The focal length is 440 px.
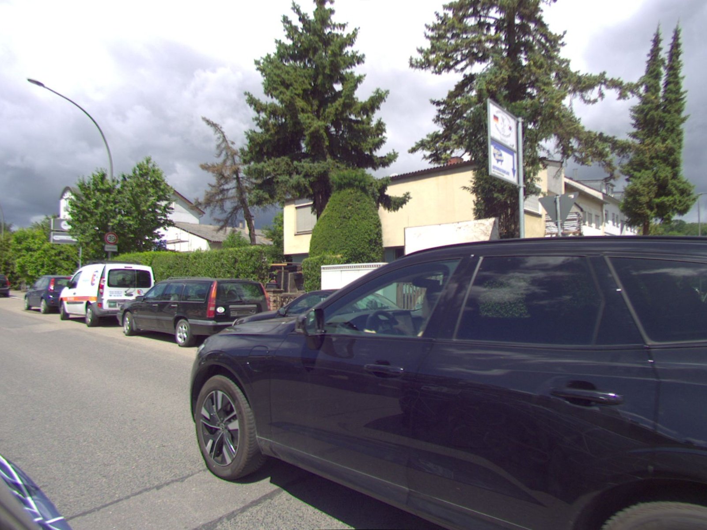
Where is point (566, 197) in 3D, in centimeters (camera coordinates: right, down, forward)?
(456, -141, 927)

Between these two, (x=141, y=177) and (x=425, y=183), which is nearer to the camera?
(x=425, y=183)

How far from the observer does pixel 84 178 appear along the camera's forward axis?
2203 centimetres

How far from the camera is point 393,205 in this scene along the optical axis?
16427mm

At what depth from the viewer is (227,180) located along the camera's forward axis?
17.3 meters

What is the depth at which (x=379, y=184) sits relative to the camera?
1552 cm

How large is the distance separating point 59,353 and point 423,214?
15612 mm

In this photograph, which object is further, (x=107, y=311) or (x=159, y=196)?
(x=159, y=196)

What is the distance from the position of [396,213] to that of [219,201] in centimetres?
687

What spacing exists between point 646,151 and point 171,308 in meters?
13.2

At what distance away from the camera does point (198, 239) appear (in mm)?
37868

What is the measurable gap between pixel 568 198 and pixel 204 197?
12505mm

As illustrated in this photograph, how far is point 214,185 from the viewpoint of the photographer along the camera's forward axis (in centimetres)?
1736

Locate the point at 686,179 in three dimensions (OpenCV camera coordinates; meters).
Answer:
(13.74, -3.42, 17.77)

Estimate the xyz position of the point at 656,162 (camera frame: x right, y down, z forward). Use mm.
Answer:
(12774, -4181, 18133)

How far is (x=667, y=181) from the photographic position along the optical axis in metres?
17.5

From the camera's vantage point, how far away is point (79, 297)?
1343 centimetres

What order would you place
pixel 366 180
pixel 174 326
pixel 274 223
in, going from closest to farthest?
pixel 174 326, pixel 366 180, pixel 274 223

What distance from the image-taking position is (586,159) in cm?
1198

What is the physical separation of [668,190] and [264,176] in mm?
16082

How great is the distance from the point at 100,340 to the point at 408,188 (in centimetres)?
1498

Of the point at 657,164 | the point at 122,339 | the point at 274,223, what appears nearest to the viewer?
the point at 122,339

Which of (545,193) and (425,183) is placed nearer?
(545,193)
